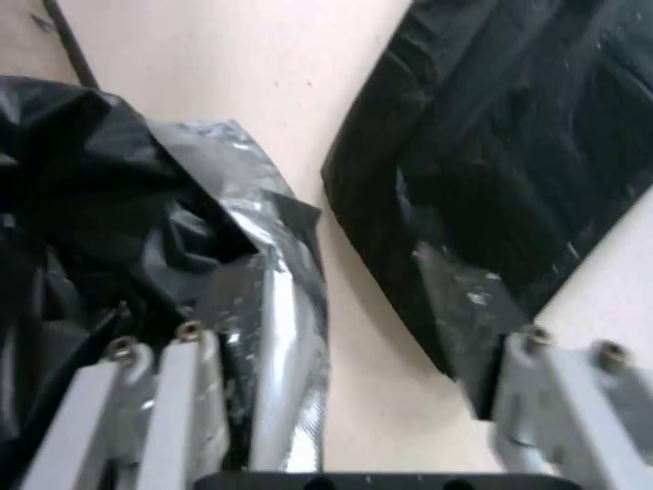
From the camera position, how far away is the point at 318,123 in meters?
0.535

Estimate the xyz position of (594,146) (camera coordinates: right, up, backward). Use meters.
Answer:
(0.258, 0.072, -0.314)

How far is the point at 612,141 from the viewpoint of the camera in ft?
1.010

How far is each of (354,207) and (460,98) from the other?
163 millimetres

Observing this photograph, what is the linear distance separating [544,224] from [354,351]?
29.7 cm

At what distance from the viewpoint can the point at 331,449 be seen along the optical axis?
559 mm

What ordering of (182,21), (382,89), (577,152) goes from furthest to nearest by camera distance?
(182,21)
(382,89)
(577,152)

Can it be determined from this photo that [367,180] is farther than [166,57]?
No

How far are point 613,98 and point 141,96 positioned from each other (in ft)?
3.032

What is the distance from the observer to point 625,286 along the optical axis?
0.333 metres

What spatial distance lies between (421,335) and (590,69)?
26.6 cm

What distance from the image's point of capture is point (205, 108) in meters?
0.691

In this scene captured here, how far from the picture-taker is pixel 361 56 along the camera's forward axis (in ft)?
1.590

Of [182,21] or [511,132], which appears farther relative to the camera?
[182,21]

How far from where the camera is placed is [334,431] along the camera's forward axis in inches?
21.79

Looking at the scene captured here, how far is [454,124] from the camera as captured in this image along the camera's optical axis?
375mm

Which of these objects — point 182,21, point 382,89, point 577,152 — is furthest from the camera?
point 182,21

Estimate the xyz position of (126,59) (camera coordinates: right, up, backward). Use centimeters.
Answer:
(-53.1, 37.1, -86.4)

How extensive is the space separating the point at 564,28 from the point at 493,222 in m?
0.155

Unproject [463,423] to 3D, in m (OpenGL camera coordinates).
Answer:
(0.179, -0.175, -0.431)

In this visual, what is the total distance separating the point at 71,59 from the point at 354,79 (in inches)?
42.22

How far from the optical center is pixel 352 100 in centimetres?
49.8

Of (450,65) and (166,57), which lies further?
(166,57)
